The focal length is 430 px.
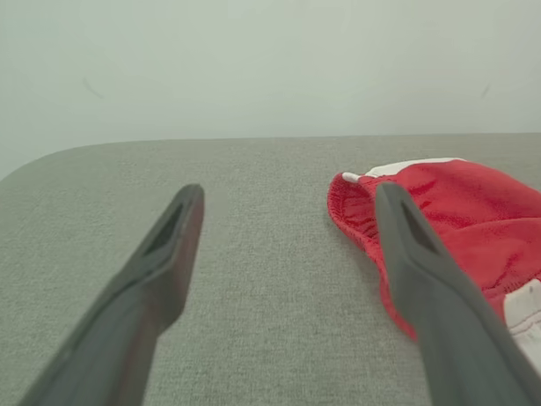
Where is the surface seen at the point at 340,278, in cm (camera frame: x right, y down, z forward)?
(4.7, 5.0, 28.4)

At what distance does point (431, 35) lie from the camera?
589 millimetres

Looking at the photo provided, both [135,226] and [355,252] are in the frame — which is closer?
[355,252]

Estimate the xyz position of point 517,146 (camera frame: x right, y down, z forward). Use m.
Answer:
(0.264, -0.060, 0.444)

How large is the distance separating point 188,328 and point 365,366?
0.344ft

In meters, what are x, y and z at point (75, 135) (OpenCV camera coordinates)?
(-0.321, -0.112, 0.707)

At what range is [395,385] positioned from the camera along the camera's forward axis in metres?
0.224

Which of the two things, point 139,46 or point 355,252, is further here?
point 139,46

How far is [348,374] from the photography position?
0.758 feet

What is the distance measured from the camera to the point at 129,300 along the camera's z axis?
0.255ft

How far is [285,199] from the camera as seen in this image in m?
0.367

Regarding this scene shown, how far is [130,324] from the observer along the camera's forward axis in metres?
0.074

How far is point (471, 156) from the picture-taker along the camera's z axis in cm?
41.9

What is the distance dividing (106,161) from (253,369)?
1.054 feet

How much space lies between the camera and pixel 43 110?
27.18 inches

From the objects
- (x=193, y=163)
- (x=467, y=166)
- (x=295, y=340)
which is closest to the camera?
(x=295, y=340)

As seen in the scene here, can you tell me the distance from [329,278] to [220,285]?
0.072 metres

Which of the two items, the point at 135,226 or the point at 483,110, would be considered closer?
the point at 135,226

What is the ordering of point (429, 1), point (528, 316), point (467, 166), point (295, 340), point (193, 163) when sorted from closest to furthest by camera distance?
point (528, 316) → point (295, 340) → point (467, 166) → point (193, 163) → point (429, 1)

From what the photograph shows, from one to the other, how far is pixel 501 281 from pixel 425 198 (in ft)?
0.276

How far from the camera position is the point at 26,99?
68.4 cm

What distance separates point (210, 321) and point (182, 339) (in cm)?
2.0

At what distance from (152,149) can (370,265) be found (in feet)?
1.000
